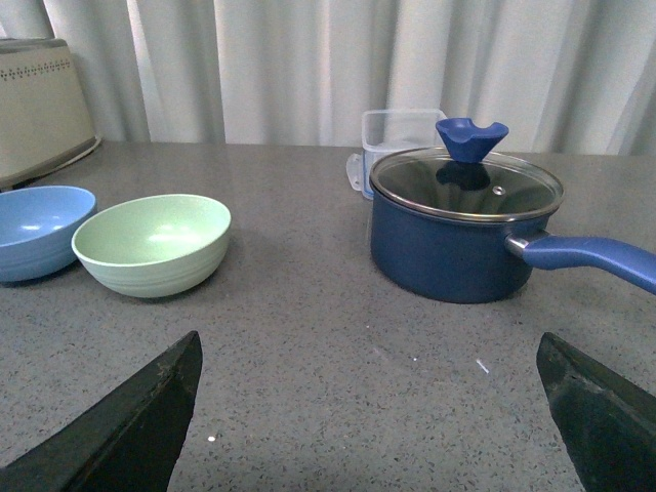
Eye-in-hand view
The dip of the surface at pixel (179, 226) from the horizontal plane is 64°.
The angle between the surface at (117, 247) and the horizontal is 61°.
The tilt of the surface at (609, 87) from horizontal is 85°.
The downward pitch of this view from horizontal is 30°.
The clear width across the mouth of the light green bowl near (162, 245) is 12.9 centimetres.
